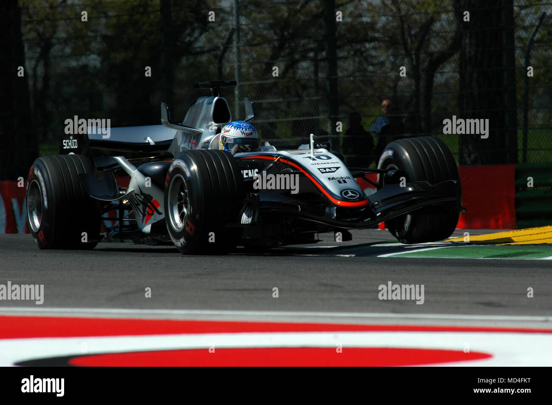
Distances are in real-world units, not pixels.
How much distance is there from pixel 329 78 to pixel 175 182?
15.8ft

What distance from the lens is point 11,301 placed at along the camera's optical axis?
5.51m

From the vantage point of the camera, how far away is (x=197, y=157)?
7723 millimetres

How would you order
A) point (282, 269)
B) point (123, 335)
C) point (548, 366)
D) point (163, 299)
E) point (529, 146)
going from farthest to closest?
point (529, 146)
point (282, 269)
point (163, 299)
point (123, 335)
point (548, 366)

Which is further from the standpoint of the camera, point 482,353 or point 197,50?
point 197,50

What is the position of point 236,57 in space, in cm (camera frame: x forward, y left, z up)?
(1284, 57, 210)

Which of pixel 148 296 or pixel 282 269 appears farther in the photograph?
pixel 282 269

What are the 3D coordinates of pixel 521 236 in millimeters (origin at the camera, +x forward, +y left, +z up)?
(9266, -2569, -360)

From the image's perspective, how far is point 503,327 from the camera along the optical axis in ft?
14.3

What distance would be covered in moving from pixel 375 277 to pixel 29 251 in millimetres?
4511

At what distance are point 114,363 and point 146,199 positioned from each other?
16.9ft

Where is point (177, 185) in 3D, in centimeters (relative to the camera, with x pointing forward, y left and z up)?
(818, 91, 15)

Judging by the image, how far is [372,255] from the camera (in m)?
7.95

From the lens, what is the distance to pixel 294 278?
245 inches

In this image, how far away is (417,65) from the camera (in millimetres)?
11922

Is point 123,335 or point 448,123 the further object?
point 448,123

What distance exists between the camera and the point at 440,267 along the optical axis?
684 cm

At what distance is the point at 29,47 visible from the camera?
49.0ft

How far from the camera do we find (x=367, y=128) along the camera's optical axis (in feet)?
40.4

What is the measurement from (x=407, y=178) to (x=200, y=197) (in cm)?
209

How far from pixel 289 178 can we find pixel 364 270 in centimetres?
152

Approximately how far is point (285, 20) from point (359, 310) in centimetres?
850

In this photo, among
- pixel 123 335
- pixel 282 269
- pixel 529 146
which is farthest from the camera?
pixel 529 146
